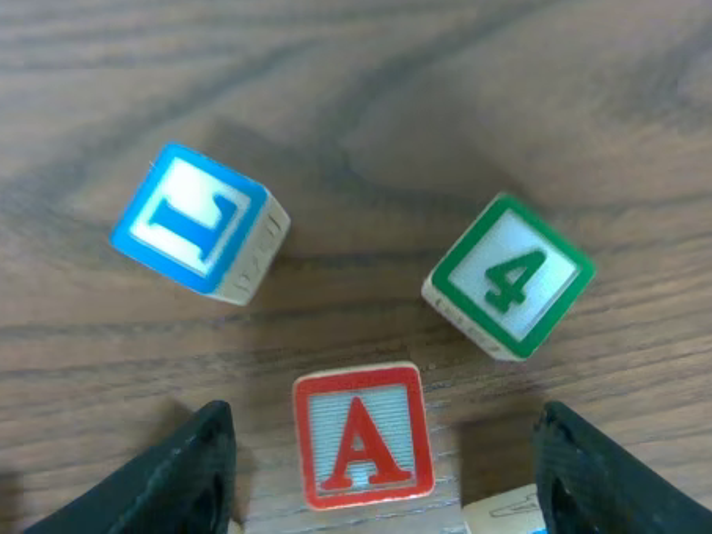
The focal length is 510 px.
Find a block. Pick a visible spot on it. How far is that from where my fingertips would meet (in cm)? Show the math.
Where the fingertips would meet: at (374, 432), depth ~ 9.5 cm
Block: at (203, 226), depth ~ 12.4 cm
Ahead = object depth - fingertip depth = 12.4 - 9.5 = 2.9 cm
Right of the fingertips ~ -4.2 cm
Down from the fingertips ~ -4.0 cm
Distance = sqrt(ahead**2 + right**2 + down**2) = sqrt(2.9**2 + (-4.2)**2 + (-4.0)**2) = 6.5 cm
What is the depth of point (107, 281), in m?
0.153
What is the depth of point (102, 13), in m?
0.170
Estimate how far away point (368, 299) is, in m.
0.152
